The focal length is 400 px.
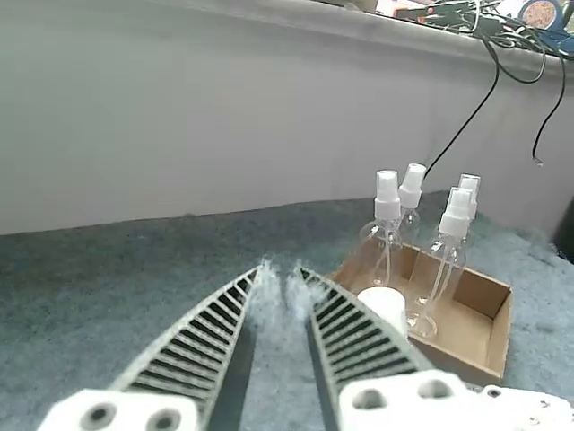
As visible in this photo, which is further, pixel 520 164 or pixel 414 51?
pixel 520 164

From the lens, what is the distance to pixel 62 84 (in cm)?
38.4

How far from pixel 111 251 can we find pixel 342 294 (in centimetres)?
37.0

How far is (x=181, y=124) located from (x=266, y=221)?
0.17 metres

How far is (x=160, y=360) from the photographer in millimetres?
93

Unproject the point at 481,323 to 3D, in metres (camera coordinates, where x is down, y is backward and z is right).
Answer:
(0.113, -0.422, 0.202)

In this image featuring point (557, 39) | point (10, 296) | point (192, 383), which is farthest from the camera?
point (557, 39)

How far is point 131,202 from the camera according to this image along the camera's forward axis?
47.3cm

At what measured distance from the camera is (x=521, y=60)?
663 millimetres

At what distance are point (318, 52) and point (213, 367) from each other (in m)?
0.47

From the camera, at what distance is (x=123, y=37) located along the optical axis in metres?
0.39

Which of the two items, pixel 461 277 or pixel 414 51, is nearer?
pixel 461 277

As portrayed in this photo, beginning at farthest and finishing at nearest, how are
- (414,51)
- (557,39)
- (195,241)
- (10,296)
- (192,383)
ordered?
(557,39) > (414,51) > (195,241) > (10,296) > (192,383)

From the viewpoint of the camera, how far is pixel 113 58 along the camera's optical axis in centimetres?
39.5

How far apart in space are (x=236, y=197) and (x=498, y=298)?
1.087 feet

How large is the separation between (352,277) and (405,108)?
1.010ft

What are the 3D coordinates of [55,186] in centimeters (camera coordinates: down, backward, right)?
(-2.9, -42.2, -24.1)

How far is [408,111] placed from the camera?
2.040 feet

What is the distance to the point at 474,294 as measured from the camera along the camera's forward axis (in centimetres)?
43.7

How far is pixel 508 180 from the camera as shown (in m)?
0.83

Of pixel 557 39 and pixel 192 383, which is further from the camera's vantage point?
pixel 557 39

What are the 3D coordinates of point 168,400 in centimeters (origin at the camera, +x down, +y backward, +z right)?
(3.5, -7.6, -2.2)
